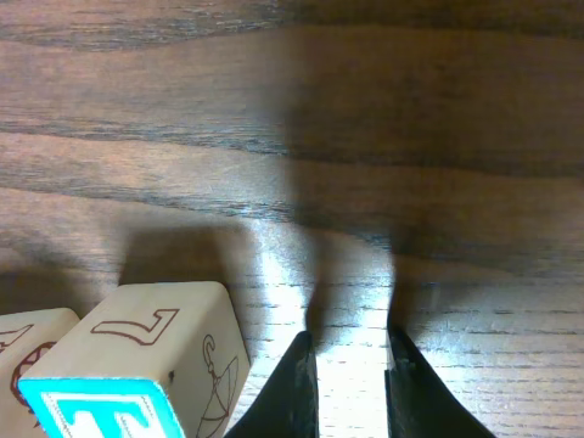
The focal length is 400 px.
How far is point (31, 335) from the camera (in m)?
0.096
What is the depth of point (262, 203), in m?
0.085
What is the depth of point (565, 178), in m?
0.075
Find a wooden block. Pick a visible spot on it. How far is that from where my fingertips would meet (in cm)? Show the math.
Where the fingertips would meet: at (338, 362), depth ~ 9.5 cm
Wooden block: at (141, 375), depth ~ 6.8 cm
Ahead = object depth - fingertip depth = 6.8 - 9.5 = -2.7 cm
Right of the fingertips ~ -3.4 cm
Down from the fingertips ~ -0.7 cm
Straight-line distance = sqrt(ahead**2 + right**2 + down**2) = sqrt((-2.7)**2 + (-3.4)**2 + (-0.7)**2) = 4.4 cm
